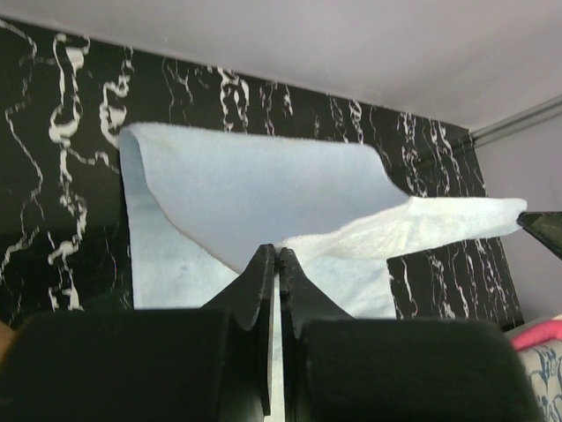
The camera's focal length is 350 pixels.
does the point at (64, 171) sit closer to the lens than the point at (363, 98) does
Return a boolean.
True

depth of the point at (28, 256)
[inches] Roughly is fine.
10

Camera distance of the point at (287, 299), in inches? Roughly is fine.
3

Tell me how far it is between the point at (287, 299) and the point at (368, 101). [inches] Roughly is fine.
21

